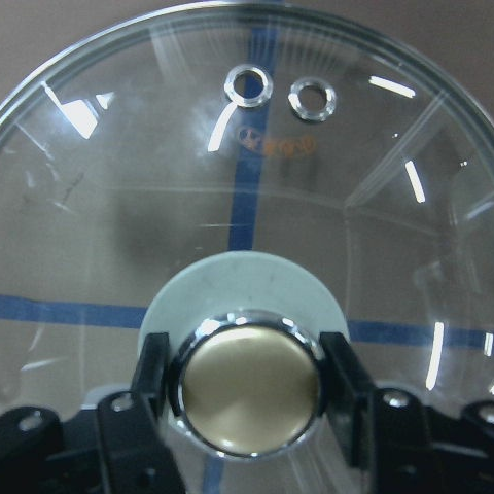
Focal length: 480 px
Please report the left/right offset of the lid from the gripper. Left 17 millimeters
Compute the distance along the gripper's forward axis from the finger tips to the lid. 44 millimeters
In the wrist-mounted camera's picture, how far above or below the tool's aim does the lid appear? Up 76 millimeters
